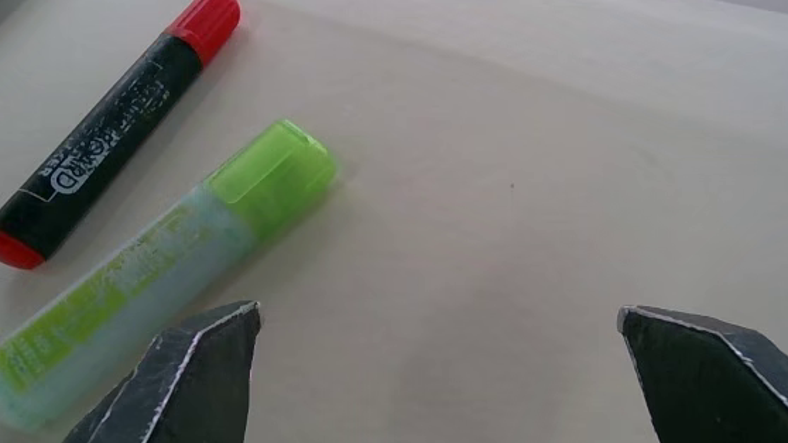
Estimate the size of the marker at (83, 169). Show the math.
Actual size ≈ 12.3 cm
Edges: (0, 260), (237, 2)
Apparent size = √((237 − 0)² + (260 − 2)²) = 350 px
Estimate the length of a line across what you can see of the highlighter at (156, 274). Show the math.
Actual size ≈ 2.6 cm
Edges: (130, 242), (182, 307)
Apparent size = √((182 − 130)² + (307 − 242)²) = 83 px
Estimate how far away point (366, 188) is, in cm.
17.3
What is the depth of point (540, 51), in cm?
19.1
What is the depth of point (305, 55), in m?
0.202
